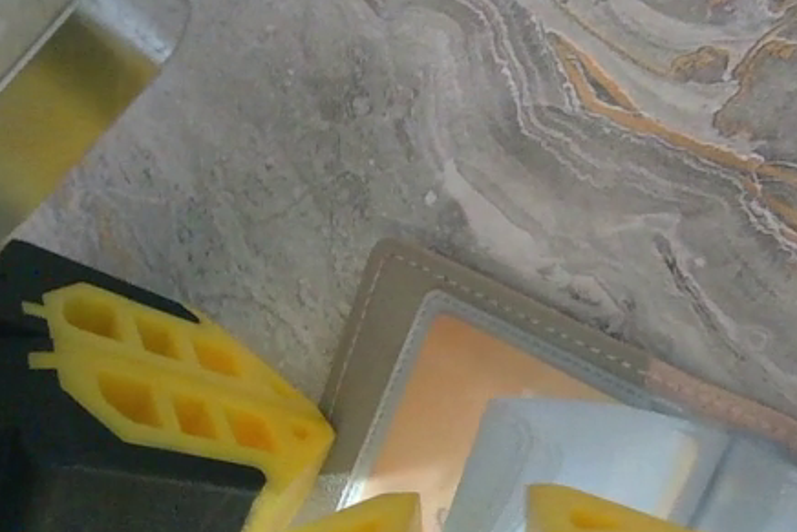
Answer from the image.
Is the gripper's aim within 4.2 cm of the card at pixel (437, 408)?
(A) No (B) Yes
B
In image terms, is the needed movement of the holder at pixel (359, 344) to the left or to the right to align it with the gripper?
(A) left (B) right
B
